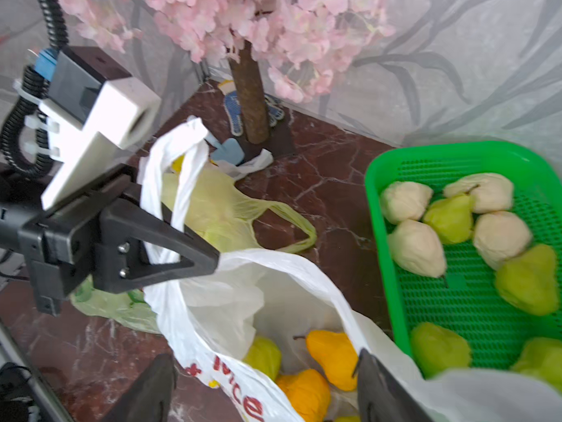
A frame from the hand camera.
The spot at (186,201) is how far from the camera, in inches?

around 6.9 inches

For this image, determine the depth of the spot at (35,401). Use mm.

around 417 millimeters

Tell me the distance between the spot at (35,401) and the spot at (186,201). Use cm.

around 50.4 centimeters

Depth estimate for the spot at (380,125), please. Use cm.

around 62.5 centimeters

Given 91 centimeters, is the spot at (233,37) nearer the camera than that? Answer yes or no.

yes

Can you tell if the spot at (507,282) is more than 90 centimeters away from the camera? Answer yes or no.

no

